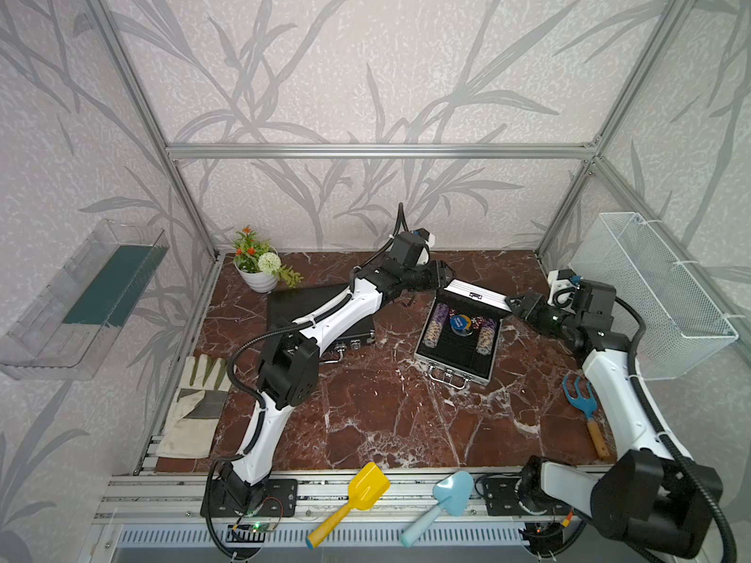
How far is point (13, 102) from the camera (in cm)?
56.4
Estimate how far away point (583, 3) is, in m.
0.73
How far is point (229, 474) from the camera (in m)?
0.65
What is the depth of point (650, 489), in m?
0.40
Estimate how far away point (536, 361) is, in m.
0.96
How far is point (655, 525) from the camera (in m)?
0.41
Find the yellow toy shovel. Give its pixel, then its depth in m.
(366, 489), 0.762 m
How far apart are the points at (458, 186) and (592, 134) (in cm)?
37.0
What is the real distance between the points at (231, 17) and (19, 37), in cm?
37.0
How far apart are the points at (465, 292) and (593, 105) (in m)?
0.59
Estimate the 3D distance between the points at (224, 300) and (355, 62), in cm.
77.4
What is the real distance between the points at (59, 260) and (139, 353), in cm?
32.4
